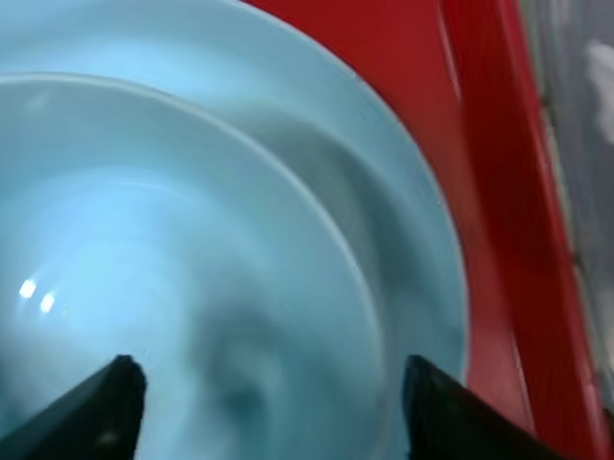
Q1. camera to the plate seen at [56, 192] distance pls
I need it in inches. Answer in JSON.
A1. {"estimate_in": 4.6}

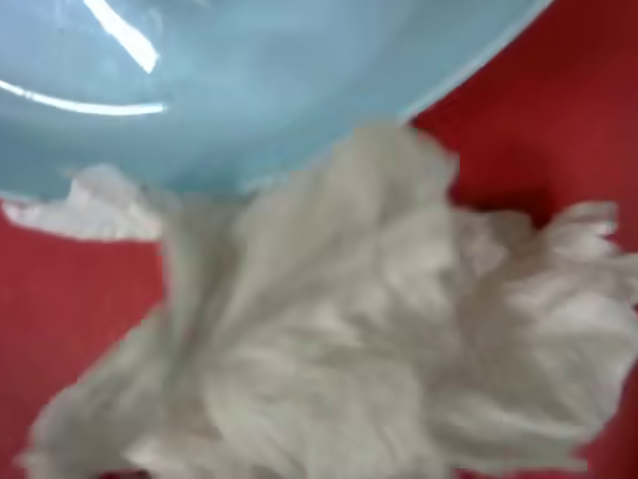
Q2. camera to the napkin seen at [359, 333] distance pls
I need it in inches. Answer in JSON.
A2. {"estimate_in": 2.4}

